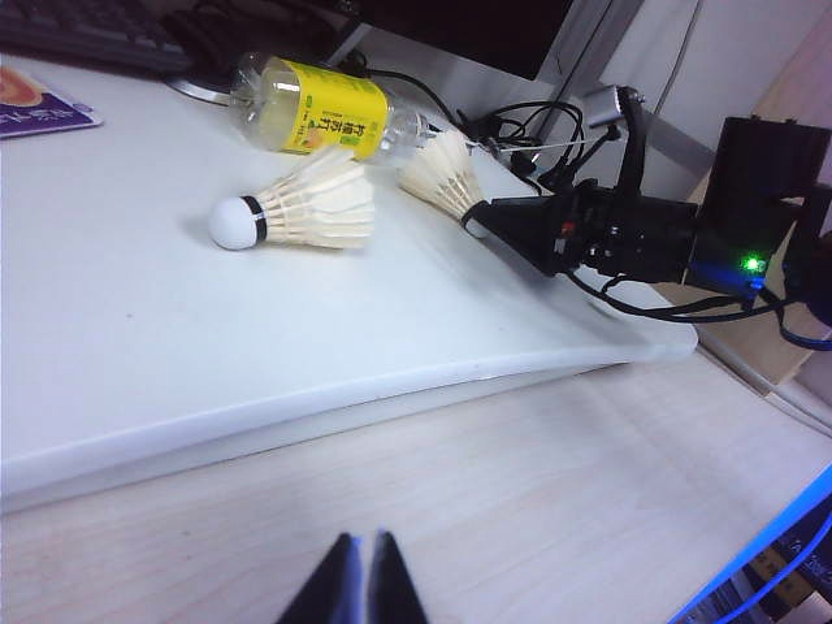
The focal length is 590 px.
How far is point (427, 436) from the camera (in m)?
0.359
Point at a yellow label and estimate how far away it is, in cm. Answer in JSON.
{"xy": [342, 109], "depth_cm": 44.8}
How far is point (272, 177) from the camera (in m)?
0.410
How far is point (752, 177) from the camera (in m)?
0.337
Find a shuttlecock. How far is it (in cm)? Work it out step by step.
Position in the image: (319, 207)
Edges: (230, 198), (372, 196)
Size in pixels = sqrt((372 - 230)^2 + (198 - 196)^2) = 142 px
Real size: about 7.6 cm
Distance from the camera = focal length * real size / size in pixels = 590 * 7.6 / 142 = 31.6 cm
